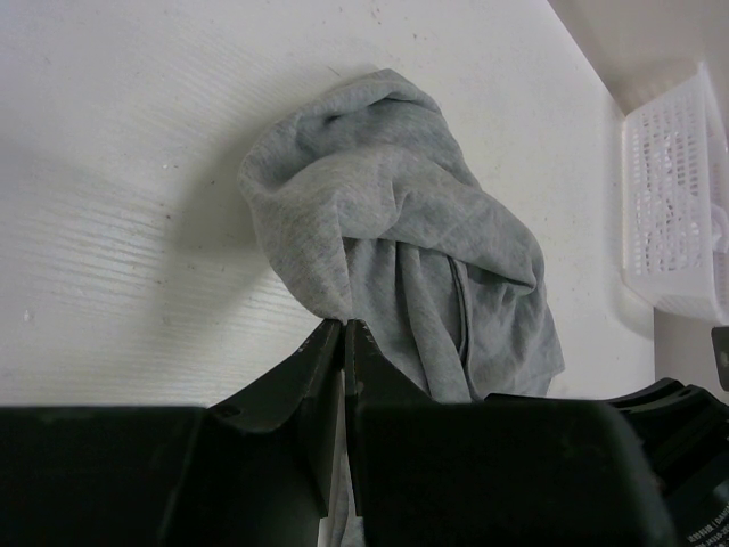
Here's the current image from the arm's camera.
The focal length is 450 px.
[request] Does the surface at column 535, row 131 appear closer to the camera than the surface at column 119, row 109 in this picture?
[reply] nope
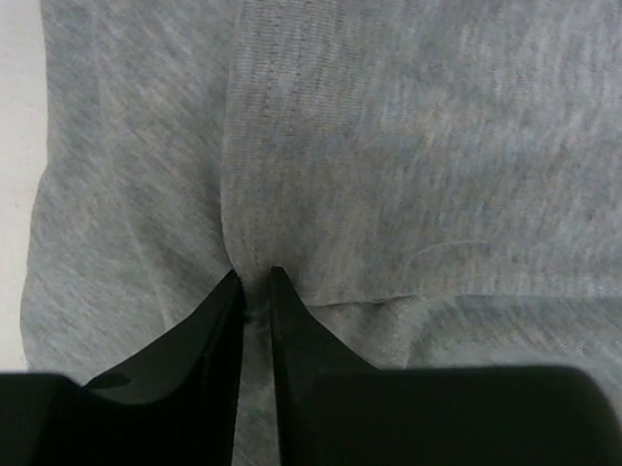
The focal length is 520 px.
[request] Does the surface at column 441, row 330 appear closer to the camera than the surface at column 0, row 125 in this picture?
[reply] yep
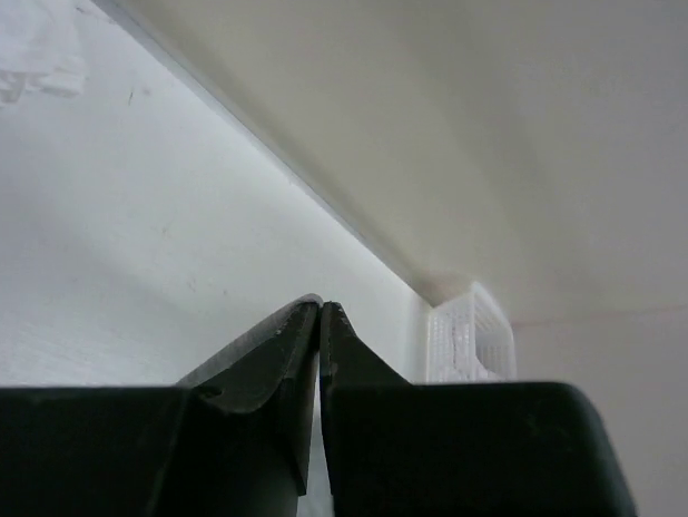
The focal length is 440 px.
[request] Does the surface at column 78, row 203 appear closer to the camera than the surface at column 176, row 254 in this picture?
[reply] yep
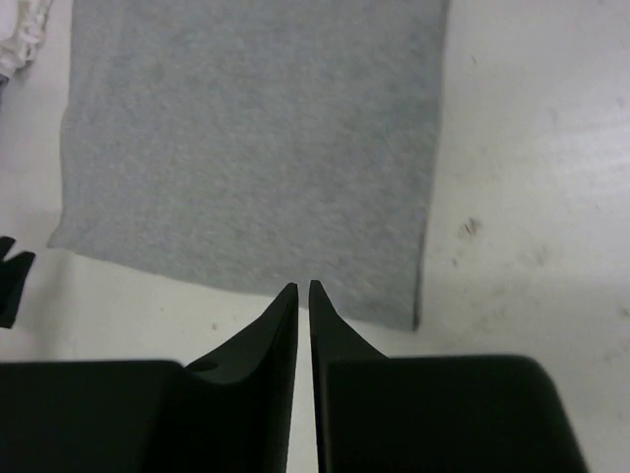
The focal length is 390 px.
[request] Does the surface at column 567, row 209 appear closer to the camera than the surface at column 106, row 186 in this picture?
[reply] yep
